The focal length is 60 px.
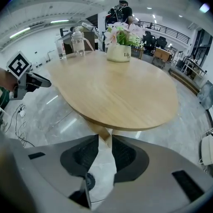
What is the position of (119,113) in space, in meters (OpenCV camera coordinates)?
(0.020, 0.010, 0.095)

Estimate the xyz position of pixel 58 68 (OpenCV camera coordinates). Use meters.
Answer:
(-0.227, -0.180, 0.226)

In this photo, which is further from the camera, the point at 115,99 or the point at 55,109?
the point at 55,109

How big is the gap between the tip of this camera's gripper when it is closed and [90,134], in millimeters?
446

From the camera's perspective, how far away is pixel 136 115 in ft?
0.307

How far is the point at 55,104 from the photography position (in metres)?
0.653

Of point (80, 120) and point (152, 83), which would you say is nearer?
point (152, 83)

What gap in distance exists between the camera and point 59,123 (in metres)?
0.524

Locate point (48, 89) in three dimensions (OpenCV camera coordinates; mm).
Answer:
(-1042, -300, 849)

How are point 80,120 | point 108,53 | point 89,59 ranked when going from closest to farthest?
point 108,53
point 89,59
point 80,120

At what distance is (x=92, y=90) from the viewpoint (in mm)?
125

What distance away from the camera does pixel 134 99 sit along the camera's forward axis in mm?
113

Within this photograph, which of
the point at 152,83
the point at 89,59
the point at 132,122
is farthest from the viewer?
the point at 89,59

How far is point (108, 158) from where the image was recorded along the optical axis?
0.399 meters

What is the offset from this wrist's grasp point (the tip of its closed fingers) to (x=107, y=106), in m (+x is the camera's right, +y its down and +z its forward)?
(0.010, -0.050, -0.006)

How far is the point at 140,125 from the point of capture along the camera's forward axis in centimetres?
8.4

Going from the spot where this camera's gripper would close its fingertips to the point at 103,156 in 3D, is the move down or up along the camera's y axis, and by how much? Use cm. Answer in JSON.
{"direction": "down", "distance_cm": 33.0}

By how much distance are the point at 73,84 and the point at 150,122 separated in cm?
17.4

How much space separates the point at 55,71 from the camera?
0.207 m

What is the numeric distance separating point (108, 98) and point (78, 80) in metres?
0.100

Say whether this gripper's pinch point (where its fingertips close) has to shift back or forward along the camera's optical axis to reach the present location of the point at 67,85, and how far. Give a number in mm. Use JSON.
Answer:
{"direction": "forward", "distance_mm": 28}

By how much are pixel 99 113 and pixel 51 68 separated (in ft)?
1.337

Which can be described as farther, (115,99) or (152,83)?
(152,83)

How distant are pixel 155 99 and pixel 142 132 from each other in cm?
52.7

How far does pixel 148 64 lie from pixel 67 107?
827 millimetres

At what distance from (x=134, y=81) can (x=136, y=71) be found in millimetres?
81

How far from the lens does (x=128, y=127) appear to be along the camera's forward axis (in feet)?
0.272
